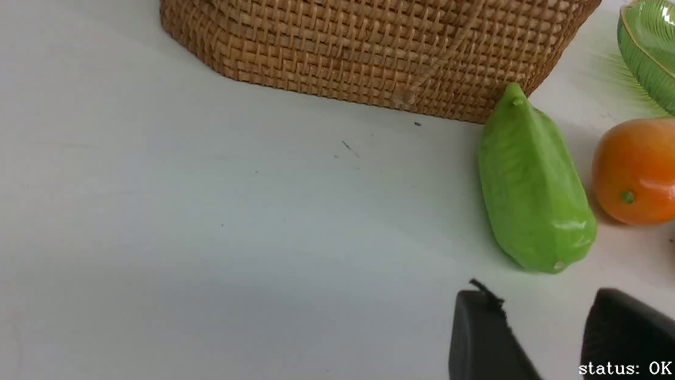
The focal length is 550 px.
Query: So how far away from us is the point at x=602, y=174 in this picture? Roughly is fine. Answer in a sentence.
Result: That's 32 centimetres.
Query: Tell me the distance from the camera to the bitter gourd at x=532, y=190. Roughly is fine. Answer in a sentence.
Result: It's roughly 27 centimetres from the lens.
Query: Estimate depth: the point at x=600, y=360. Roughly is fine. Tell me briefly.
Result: Approximately 11 centimetres.
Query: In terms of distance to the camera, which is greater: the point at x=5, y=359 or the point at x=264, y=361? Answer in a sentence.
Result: The point at x=264, y=361 is farther.
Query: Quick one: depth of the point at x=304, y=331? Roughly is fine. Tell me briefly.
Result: Looks like 22 centimetres.
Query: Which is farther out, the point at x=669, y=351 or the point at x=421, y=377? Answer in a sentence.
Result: It's the point at x=421, y=377.
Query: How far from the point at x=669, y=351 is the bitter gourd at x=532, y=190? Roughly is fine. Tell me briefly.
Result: About 19 centimetres, straight-line.
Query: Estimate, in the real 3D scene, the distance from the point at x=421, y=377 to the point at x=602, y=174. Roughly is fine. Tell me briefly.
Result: About 18 centimetres, straight-line.
